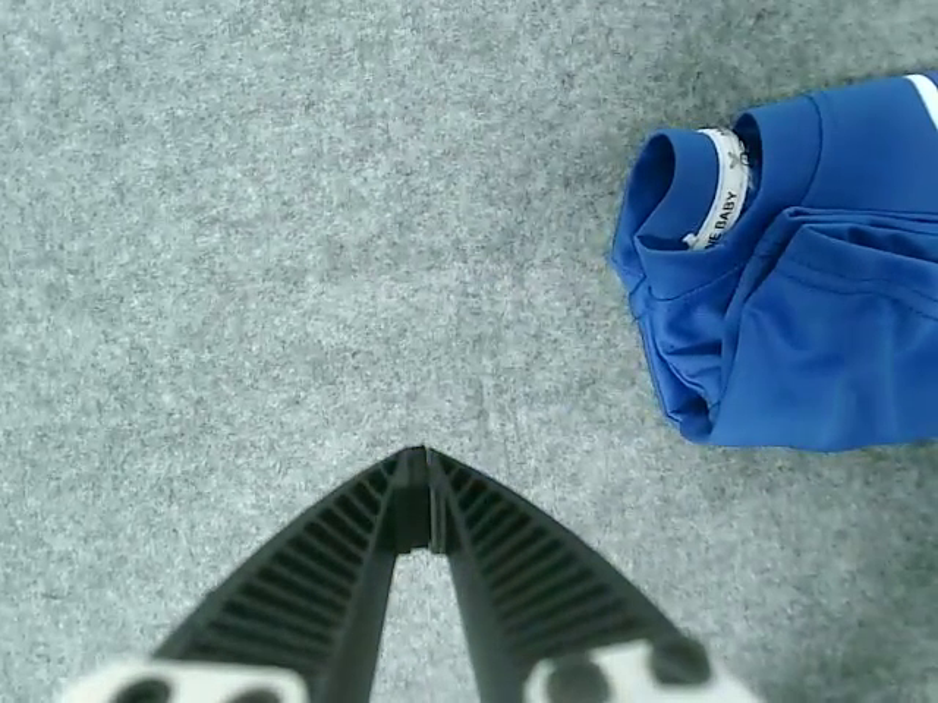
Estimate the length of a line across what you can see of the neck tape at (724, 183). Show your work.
Physical size ≈ 3.9 cm
Edges: (713, 243), (728, 130)
Apparent size = √((728 - 713)² + (243 - 130)²) = 114 px
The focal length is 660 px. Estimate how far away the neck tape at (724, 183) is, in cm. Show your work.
Depth = focal length × physical size / apparent size = 660 × 3.9 / 114 = 22.6 cm
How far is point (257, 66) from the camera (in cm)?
26.9
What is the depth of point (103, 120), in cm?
28.1
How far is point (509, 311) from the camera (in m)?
0.259
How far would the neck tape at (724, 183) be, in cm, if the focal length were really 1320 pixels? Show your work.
Depth = focal length × physical size / apparent size = 1320 × 3.9 / 114 = 45.2 cm
